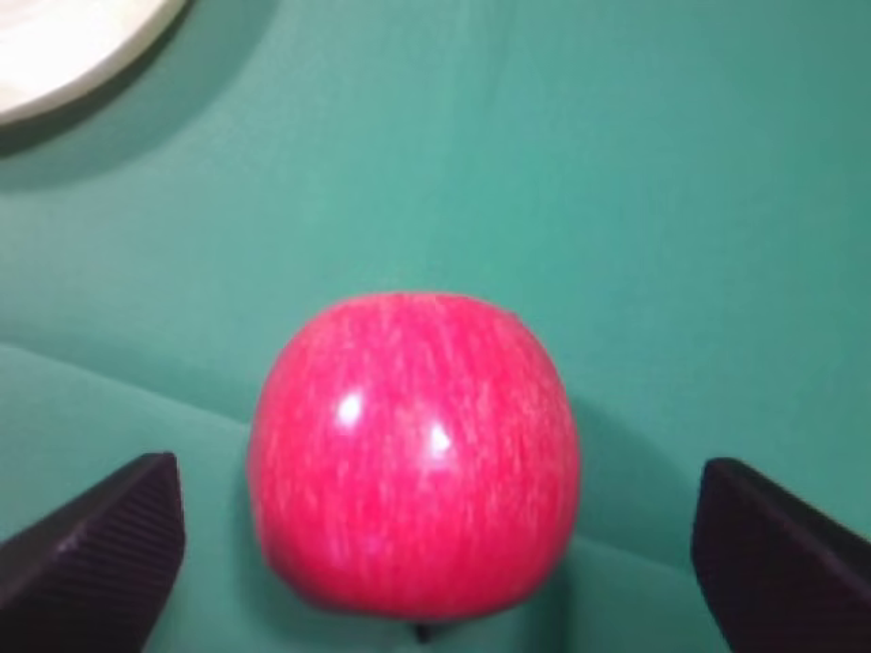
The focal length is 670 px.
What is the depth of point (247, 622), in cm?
19.4
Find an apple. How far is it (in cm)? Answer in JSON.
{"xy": [415, 448], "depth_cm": 12.2}
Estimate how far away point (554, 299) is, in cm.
20.3
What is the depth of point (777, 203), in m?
0.203
